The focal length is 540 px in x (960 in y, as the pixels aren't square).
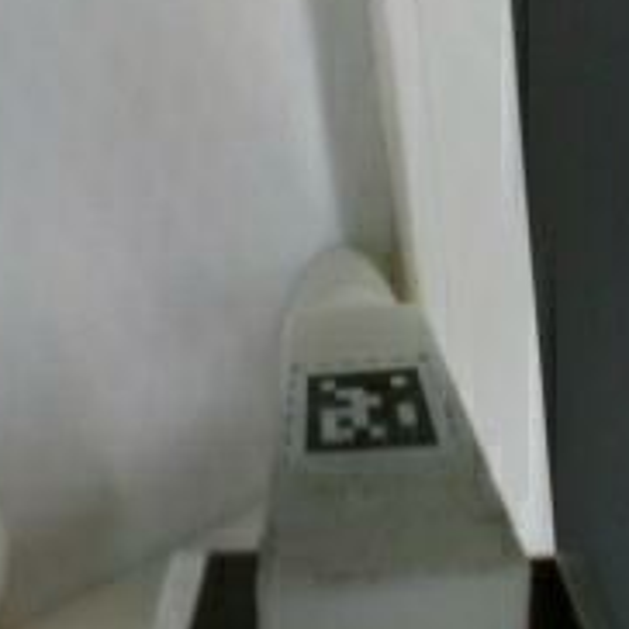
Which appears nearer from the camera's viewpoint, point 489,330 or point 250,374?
point 489,330

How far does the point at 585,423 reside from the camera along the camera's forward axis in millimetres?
170

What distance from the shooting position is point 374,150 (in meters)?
0.15

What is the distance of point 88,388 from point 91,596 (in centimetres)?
3.5

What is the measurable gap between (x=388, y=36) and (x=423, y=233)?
27 mm

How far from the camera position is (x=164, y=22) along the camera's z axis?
14.0 cm

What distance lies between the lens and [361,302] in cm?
13.1

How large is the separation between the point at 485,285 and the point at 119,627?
0.11 metres

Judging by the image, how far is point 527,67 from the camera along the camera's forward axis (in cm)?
15.1

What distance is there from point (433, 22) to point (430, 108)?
1.1cm

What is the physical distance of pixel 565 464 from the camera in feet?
0.56

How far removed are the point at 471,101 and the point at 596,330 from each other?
73mm

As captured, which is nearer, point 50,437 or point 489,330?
point 489,330

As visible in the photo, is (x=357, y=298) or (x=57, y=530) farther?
(x=57, y=530)

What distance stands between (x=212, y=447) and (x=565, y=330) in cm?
10.8

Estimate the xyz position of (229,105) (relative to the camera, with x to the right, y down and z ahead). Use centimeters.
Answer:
(-2.2, -3.1, 14.5)

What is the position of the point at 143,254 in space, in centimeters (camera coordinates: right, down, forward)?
(-4.6, -0.9, 14.9)

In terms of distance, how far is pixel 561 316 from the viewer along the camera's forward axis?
0.16 metres

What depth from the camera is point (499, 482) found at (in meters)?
0.14

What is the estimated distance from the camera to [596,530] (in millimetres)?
176

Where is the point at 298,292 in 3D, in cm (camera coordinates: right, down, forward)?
(-0.4, -0.3, 14.9)
